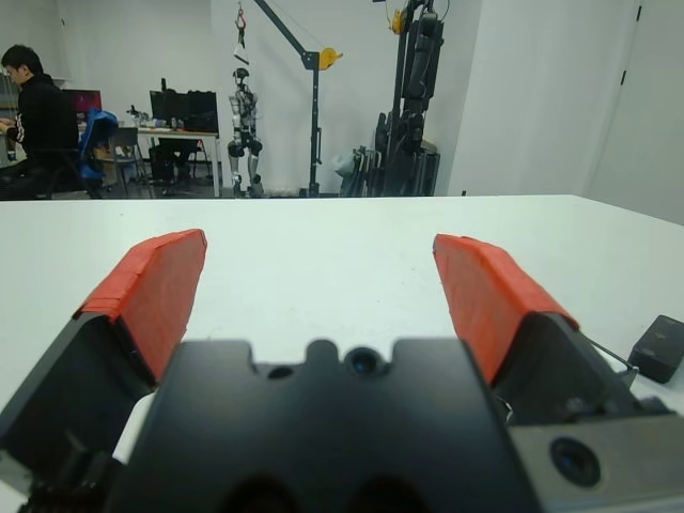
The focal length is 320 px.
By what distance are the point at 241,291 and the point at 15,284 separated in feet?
0.656

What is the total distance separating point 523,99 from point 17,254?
2402mm

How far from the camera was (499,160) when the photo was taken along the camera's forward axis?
204.4 centimetres

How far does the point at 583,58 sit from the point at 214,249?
2.488 m

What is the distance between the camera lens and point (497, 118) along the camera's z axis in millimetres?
1944

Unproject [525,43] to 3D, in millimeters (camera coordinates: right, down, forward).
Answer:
(1149, -1273, 1785)

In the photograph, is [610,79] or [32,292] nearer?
[32,292]

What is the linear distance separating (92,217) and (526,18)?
7.699 feet

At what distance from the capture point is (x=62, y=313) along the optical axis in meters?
0.251

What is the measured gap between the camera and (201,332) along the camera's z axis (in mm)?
238

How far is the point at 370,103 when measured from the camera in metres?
2.178

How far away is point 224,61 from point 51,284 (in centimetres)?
213.3

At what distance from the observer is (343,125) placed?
2.213 metres

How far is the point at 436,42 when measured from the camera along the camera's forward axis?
3.978 feet

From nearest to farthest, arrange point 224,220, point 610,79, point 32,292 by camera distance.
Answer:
point 32,292, point 224,220, point 610,79

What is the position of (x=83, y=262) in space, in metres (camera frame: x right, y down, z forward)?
(-0.239, -0.007, 0.322)

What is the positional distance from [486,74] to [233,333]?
2.240m

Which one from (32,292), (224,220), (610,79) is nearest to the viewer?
(32,292)

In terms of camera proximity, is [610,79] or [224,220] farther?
[610,79]

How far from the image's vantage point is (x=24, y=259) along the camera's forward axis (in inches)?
12.73

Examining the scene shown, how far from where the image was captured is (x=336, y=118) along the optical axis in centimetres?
219.5

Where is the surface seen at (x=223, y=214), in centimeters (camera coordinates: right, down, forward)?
(-14.9, -8.3, 49.0)
